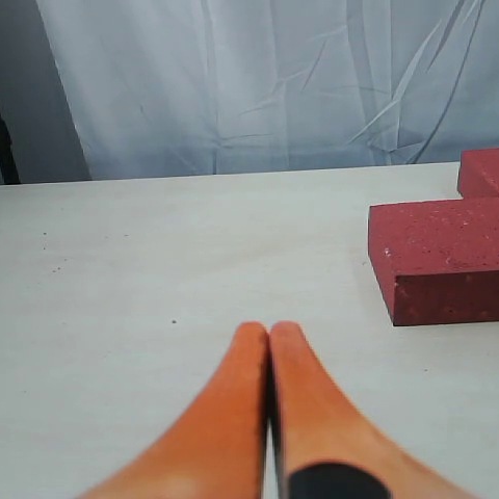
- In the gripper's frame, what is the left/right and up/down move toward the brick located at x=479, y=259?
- Right: 16.4 centimeters, down: 8.9 centimeters.
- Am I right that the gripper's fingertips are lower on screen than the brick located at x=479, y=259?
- Yes.
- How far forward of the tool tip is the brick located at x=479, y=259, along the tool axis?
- 25.6 centimeters.
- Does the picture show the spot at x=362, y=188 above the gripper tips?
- Yes.
